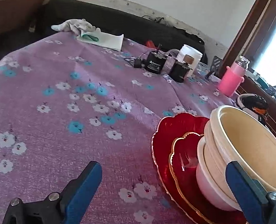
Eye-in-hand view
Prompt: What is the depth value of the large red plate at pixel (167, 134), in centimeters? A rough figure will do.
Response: Roughly 20 centimetres.

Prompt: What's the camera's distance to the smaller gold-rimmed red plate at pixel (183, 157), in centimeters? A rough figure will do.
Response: Roughly 20 centimetres.

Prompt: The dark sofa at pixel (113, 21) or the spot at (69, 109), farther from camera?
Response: The dark sofa at pixel (113, 21).

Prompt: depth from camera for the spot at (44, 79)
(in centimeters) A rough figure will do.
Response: Roughly 25 centimetres.

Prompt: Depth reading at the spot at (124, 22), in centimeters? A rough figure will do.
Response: Roughly 136 centimetres.

